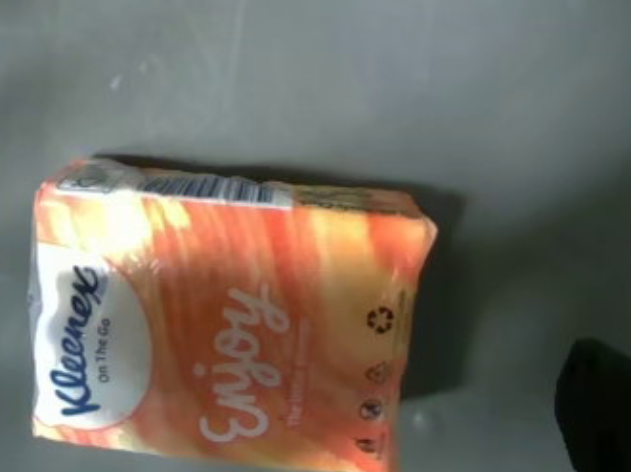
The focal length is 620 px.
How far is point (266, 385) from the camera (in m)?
0.112
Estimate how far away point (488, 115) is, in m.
0.134
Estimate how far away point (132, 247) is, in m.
0.110
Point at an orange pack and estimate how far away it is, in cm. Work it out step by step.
Pixel: (222, 287)
Endpoints: (34, 296), (408, 337)
Size in pixels = √((408 − 34)² + (337 − 296)²) = 376 px
Actual size ≈ 6.8 cm
Distance from the camera = focal length × actual size ÷ size in pixels = 620 × 6.8 ÷ 376 = 11.2 cm
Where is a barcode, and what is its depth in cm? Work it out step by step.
Pixel: (205, 188)
Endpoints: (144, 182), (274, 194)
Size in pixels = √((274 − 144)² + (194 − 182)²) = 131 px
Actual size ≈ 2.5 cm
Distance from the camera = focal length × actual size ÷ size in pixels = 620 × 2.5 ÷ 131 = 11.8 cm
